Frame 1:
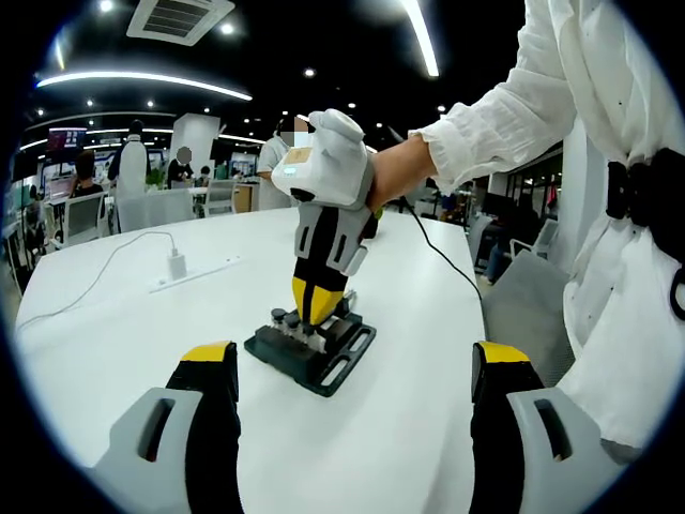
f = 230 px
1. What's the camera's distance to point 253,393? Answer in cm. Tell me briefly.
19.2 centimeters or so.
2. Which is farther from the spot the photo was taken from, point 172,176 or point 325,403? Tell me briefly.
I think point 172,176.
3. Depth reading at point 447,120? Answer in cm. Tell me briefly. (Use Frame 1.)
Depth: 21.2 centimeters.
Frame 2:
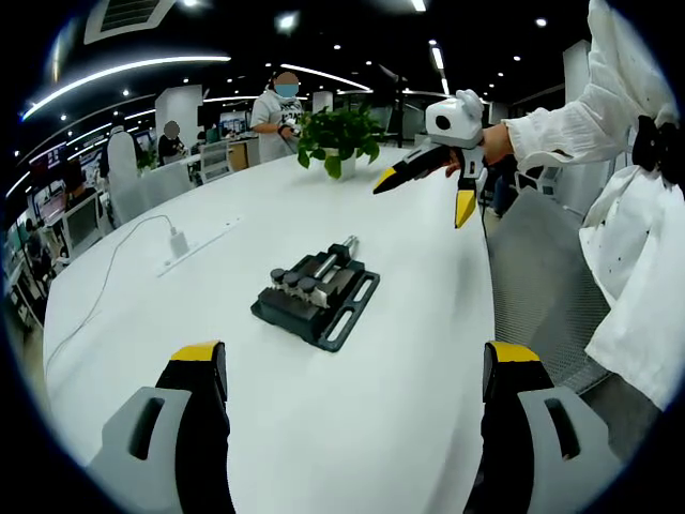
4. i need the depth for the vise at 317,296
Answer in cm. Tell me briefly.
Depth: 26.0 centimeters.
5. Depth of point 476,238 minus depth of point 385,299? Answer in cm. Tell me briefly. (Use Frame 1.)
Around 230.2 centimeters deeper.
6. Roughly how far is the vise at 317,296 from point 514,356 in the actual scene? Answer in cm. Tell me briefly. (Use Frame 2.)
~21.8 centimeters
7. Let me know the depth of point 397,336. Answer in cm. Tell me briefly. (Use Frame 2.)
25.5 centimeters or so.
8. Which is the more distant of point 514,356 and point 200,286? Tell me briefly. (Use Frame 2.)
Point 200,286 is further away.
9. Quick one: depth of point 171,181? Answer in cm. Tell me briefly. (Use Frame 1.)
That's 297.9 centimeters.
